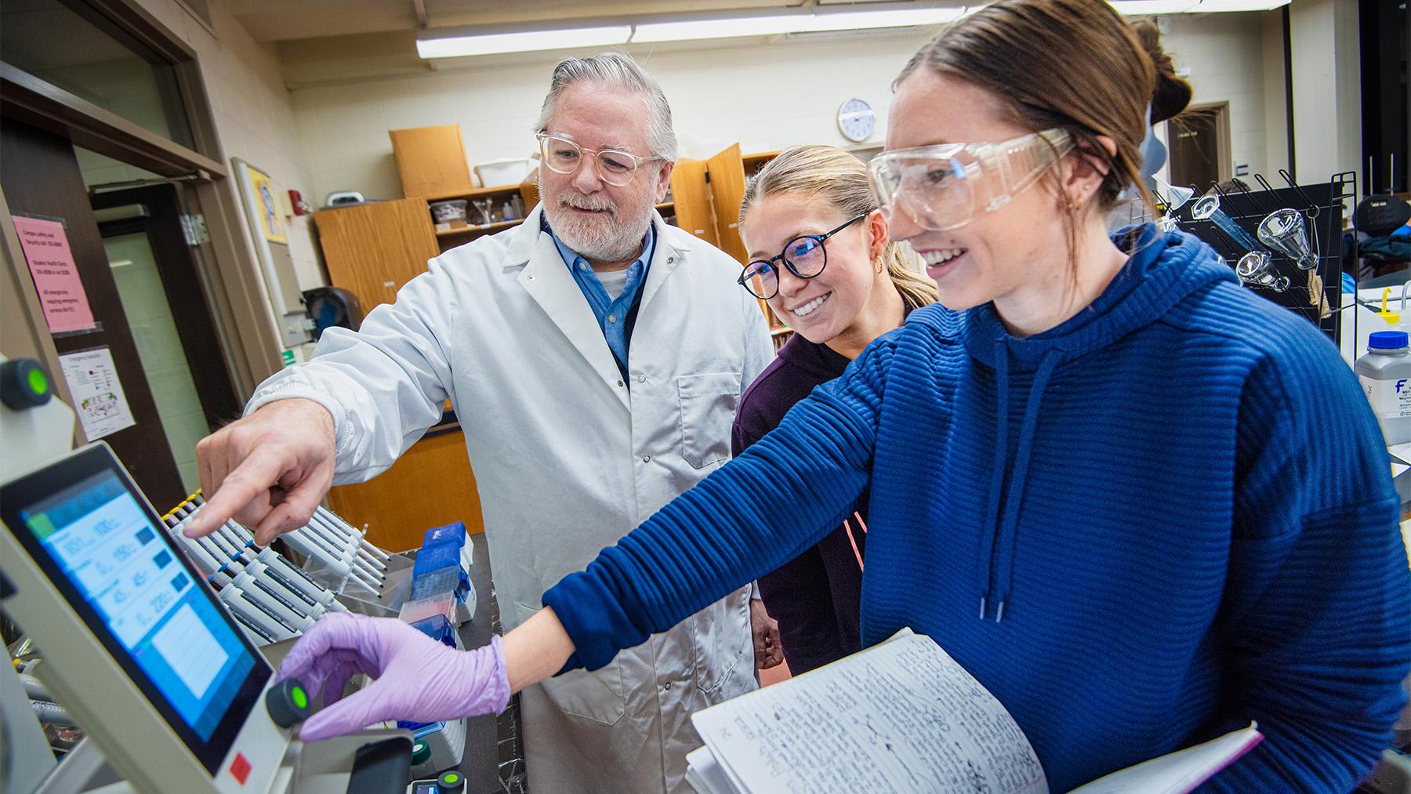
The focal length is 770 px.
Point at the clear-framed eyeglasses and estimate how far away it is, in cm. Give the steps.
Pixel: (963, 176)
Opposite edges: (878, 195), (1071, 150)
Span in the image = sqrt((1071 - 878)^2 + (195 - 150)^2) = 198 px
Physical span: about 14.9 cm
Depth = focal length * physical span / span in the image = 770 * 14.9 / 198 = 57.9 cm
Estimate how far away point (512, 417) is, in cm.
105.7
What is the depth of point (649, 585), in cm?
58.9
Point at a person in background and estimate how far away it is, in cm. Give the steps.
Pixel: (828, 324)
Opposite edges: (811, 667), (825, 147)
Span in the image = sqrt((825 - 811)^2 + (667 - 147)^2) = 520 px
Physical span: about 66.5 cm
Depth = focal length * physical span / span in the image = 770 * 66.5 / 520 = 98.5 cm
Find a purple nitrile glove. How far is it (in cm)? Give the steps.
Pixel: (395, 674)
Opposite edges: (280, 666), (508, 683)
Span in the image = sqrt((508 - 280)^2 + (683 - 666)^2) = 229 px
Physical span: about 16.9 cm
Depth = focal length * physical span / span in the image = 770 * 16.9 / 229 = 56.8 cm
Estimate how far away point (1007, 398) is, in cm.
61.6
